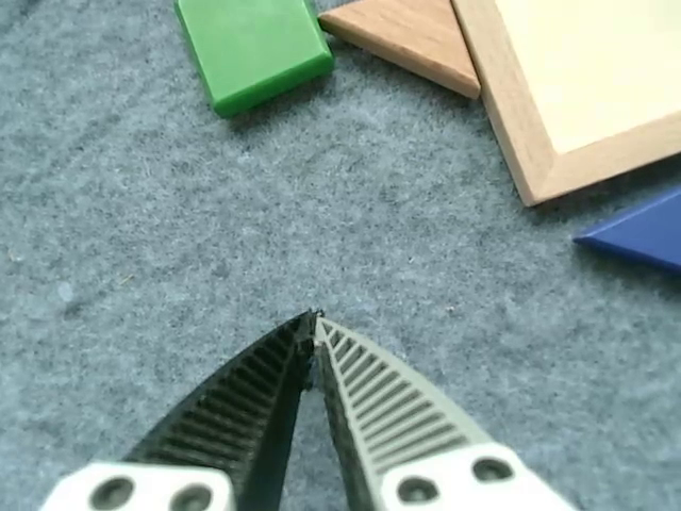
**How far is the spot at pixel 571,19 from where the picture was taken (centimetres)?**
12.8 centimetres

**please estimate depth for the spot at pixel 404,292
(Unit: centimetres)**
13.2 centimetres

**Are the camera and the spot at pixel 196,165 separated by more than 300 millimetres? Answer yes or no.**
No

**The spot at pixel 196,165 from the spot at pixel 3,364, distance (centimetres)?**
8.3 centimetres

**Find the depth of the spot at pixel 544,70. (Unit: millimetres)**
126 millimetres

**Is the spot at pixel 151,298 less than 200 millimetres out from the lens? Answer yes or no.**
Yes

